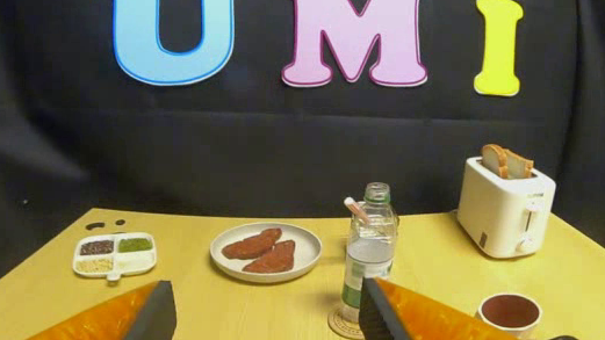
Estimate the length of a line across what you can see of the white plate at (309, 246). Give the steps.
True size ~ 20.4 cm
Opposite edges: (210, 252), (321, 252)
Apparent size = 321 - 210 = 111 px
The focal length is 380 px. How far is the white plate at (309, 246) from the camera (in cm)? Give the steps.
Distance = focal length * true size / apparent size = 380 * 20.4 / 111 = 69.8 cm
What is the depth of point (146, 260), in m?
0.592
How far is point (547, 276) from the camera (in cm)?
48.7
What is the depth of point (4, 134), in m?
0.791
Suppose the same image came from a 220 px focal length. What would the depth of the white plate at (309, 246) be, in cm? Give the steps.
Distance = focal length * true size / apparent size = 220 * 20.4 / 111 = 40.4 cm
